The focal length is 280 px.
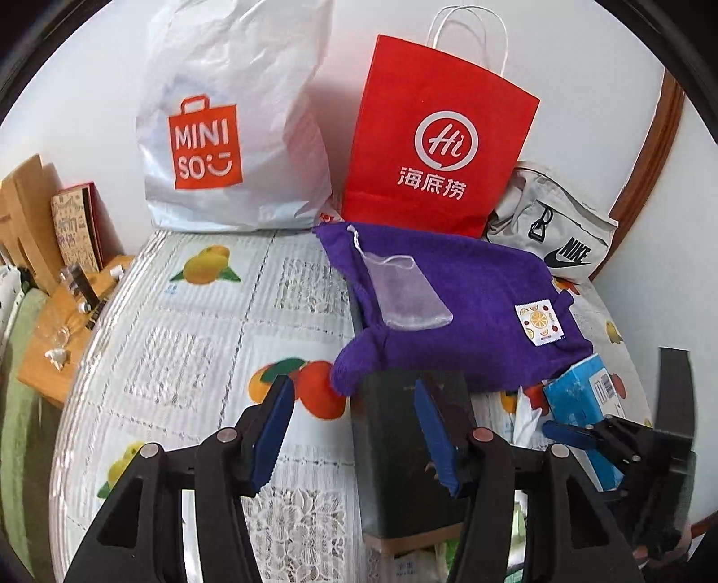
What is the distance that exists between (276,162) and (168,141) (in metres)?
0.13

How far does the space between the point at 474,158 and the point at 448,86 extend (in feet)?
0.35

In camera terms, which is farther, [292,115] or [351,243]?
[351,243]

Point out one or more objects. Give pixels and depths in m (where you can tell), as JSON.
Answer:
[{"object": "fruit-print lace cloth", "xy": [189, 323]}, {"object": "red restaurant carrier bag", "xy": [431, 148], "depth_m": 0.297}, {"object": "Miniso shopping bag", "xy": [225, 135], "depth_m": 0.200}, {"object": "Nike pouch", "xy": [552, 224], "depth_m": 0.367}]

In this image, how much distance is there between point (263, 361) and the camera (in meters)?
0.23

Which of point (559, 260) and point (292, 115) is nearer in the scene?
point (292, 115)

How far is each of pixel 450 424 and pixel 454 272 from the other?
313mm

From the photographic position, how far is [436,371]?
0.19 meters

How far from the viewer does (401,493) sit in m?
0.13

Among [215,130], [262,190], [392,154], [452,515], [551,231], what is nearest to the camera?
[452,515]

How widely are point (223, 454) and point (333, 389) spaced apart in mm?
163

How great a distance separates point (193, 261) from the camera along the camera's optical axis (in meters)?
0.28

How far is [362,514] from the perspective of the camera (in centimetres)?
15.6

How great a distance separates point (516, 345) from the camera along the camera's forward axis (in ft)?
0.97

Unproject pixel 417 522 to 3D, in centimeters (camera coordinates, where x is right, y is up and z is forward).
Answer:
(3.5, -11.9, 11.9)

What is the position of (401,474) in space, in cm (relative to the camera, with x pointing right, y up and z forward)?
(2.7, -9.4, 13.8)

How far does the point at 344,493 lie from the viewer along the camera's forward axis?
0.17 meters

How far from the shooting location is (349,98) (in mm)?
320
